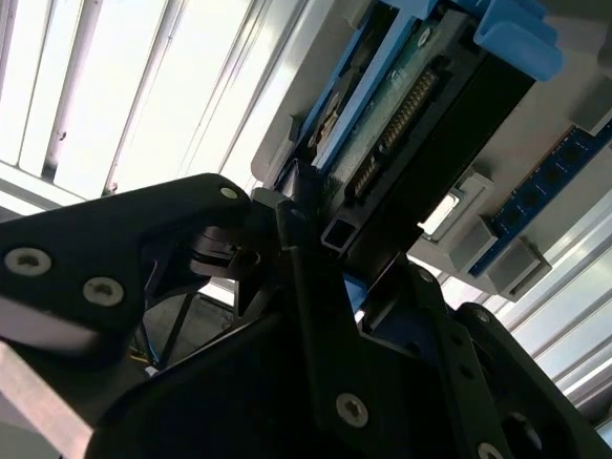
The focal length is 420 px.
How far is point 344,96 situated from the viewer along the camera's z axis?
170 millimetres

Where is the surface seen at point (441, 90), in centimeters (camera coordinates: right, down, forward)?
(3.1, -3.2, 9.5)

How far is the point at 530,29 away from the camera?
0.083 metres

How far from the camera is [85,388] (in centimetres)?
6.2

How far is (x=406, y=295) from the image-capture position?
0.113 metres

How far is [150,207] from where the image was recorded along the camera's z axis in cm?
9.1

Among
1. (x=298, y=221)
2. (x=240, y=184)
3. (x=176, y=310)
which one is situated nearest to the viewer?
(x=298, y=221)

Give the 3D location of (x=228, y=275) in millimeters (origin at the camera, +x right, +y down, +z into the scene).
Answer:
(-20, 12, 107)

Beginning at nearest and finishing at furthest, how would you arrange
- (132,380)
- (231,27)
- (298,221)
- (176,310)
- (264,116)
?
(132,380) → (298,221) → (231,27) → (264,116) → (176,310)

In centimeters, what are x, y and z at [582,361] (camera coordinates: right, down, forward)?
(24.0, 11.5, 35.6)

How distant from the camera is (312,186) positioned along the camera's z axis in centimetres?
13.9

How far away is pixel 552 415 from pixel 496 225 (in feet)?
0.645

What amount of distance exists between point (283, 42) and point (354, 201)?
15.8cm

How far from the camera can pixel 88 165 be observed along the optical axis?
0.277m

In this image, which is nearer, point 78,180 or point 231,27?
point 231,27

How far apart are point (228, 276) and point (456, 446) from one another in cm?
6.4

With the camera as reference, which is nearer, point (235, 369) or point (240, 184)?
point (235, 369)

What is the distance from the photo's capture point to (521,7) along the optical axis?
0.086 m

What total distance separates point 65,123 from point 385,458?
0.912 feet

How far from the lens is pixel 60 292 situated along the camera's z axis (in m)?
0.064

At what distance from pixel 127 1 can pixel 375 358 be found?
23.3 centimetres

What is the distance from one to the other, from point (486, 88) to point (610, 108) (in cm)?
17.7

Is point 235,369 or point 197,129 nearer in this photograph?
point 235,369
